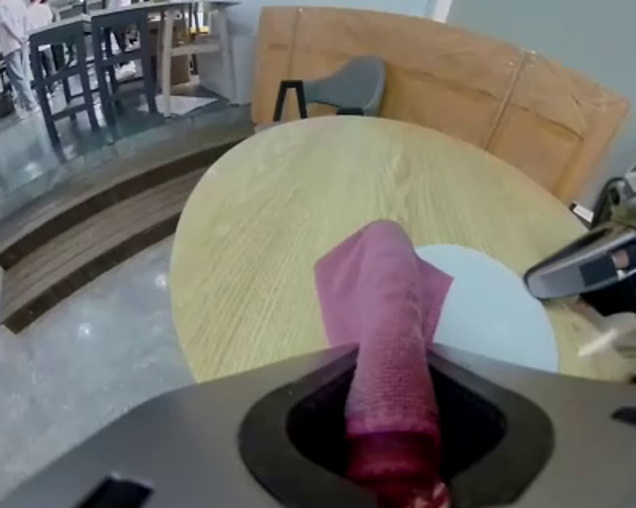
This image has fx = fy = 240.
How far into the scene is pixel 560,26, counting from the camera, in cm?
35.9 centimetres.

How far into the scene is the rolled pink cloth at 385,325, counting from the camera, in cm?
9.4 centimetres.

How far into the scene is pixel 245,278, counting from the camera, in cm?
19.2 centimetres.

How far into the scene is pixel 317,130, counting from the camera, in cm?
37.5 centimetres.

How far into the scene is pixel 222,237, counting from the camera, in cm?
21.7 centimetres.

How far into the scene is pixel 484,288, counting from the camera, in cm?
18.2 centimetres.

pixel 242,166 further than 45 centimetres from cam
No.

